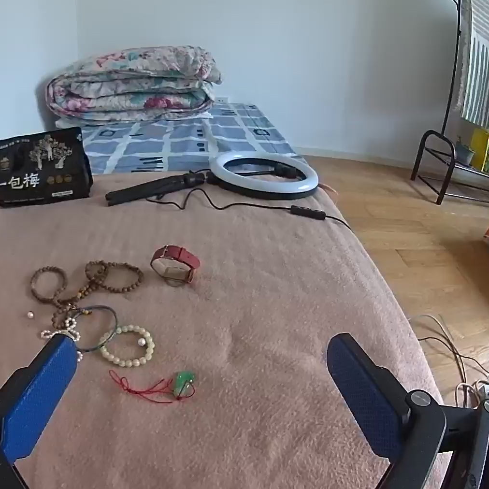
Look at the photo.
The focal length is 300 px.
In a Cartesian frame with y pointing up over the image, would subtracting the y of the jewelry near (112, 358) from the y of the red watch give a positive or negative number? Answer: positive
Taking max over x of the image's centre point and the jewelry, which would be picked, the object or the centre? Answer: the centre
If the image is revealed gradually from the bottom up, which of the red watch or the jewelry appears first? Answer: the jewelry
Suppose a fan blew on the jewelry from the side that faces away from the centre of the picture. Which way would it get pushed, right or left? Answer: right
